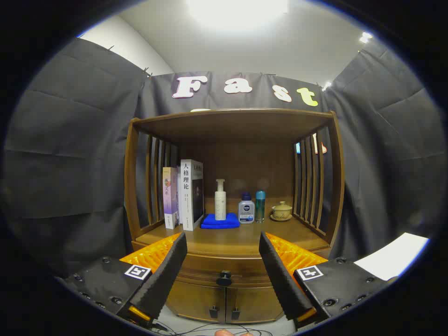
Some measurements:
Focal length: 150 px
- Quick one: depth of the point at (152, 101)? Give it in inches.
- 41.8 inches
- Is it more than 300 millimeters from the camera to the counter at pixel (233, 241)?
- yes
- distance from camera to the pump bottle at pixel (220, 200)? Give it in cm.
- 56.5 centimeters
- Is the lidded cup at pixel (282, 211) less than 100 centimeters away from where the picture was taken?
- yes
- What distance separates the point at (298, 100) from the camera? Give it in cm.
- 120.6 centimeters
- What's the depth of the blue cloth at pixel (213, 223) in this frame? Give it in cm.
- 49.8 centimeters
